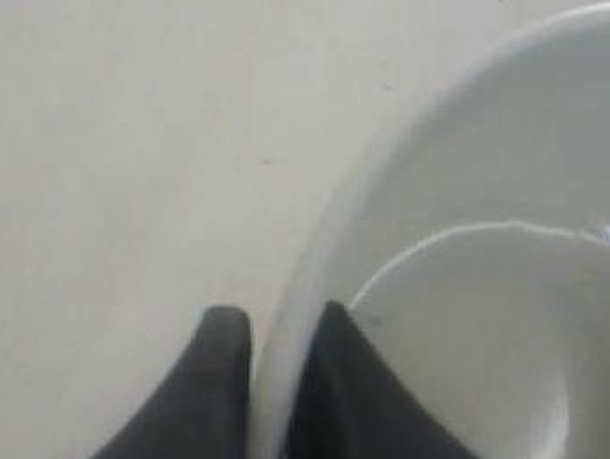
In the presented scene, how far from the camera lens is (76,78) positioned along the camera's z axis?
0.800ft

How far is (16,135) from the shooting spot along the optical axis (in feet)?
0.78

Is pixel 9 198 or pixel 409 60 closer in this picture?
pixel 9 198

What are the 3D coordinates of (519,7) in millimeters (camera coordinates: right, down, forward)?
(70, -72, 281)

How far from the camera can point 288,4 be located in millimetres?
263

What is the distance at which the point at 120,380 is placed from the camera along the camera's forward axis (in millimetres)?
231

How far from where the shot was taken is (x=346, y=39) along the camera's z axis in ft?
0.87

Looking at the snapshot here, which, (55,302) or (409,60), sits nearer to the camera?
(55,302)

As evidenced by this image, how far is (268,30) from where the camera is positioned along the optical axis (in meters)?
0.26

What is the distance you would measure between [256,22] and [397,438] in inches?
7.64

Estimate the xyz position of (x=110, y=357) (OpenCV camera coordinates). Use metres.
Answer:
(-0.052, 0.034, 0.231)

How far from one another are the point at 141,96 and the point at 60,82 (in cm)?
2.3

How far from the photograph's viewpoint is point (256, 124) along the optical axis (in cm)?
25.3

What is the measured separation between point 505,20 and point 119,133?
129mm

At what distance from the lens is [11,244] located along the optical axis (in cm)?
23.1

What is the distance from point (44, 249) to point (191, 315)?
4.3 centimetres

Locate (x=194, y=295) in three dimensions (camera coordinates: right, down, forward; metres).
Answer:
(-0.030, 0.018, 0.239)

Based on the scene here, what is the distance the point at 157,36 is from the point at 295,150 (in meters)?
0.05

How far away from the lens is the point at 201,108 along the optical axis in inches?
9.85
